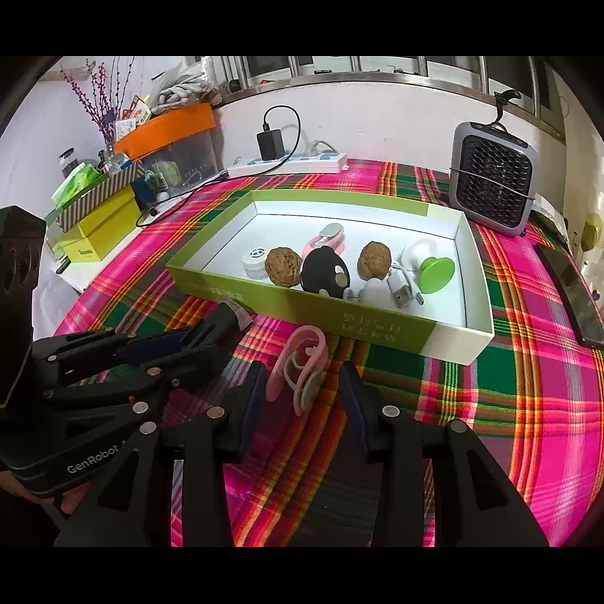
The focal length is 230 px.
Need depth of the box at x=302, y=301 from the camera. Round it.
13 cm.
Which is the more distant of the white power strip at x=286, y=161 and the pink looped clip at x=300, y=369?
The white power strip.
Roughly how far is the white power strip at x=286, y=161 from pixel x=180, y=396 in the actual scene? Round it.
42 cm.
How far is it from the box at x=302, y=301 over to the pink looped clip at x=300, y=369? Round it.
4 cm.
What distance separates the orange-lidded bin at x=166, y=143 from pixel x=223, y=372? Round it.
50 cm.
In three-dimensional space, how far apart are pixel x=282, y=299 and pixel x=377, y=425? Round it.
9 cm.
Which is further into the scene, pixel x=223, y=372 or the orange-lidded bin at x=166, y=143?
The orange-lidded bin at x=166, y=143.
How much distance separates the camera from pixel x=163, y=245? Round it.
28 cm.
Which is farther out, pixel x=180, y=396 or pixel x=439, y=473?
Pixel x=180, y=396.
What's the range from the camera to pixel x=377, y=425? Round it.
7 cm.
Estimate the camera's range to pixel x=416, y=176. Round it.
34 cm.
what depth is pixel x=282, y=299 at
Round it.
14 cm.
